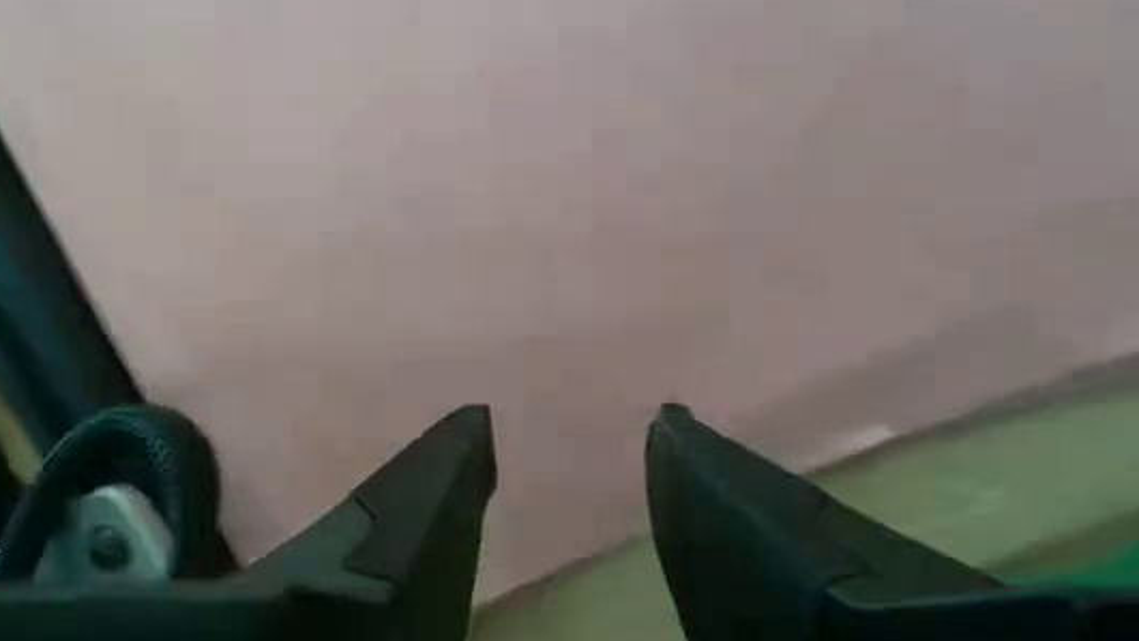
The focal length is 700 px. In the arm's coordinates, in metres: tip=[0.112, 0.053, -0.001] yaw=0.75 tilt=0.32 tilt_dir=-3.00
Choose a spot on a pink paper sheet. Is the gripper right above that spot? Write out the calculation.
Pink paper sheet: at (554, 161)
Spot straight below the gripper: (574, 405)
Error right in the picture: about -0.004 m
Error up in the picture: about 0.043 m
Picture right, in the arm's axes = (cos(yaw), sin(yaw)) = (cos(0.75), sin(0.75)) = (0.732, 0.682)
Picture up, in the arm's axes = (-sin(yaw), cos(yaw)) = (-0.682, 0.732)
Move = error right * picture right + error up * picture up = -0.004 * (0.732, 0.682) + 0.043 * (-0.682, 0.732) = (-0.032, 0.029) m
New position = tip + move = (0.112, 0.053) + (-0.032, 0.029) = (0.080, 0.082) m
Distance to move = sqrt((-0.032)^2 + 0.029^2) = 0.043 m
Lined up (within 0.02 m)? 0.043 >= 0.02, so no
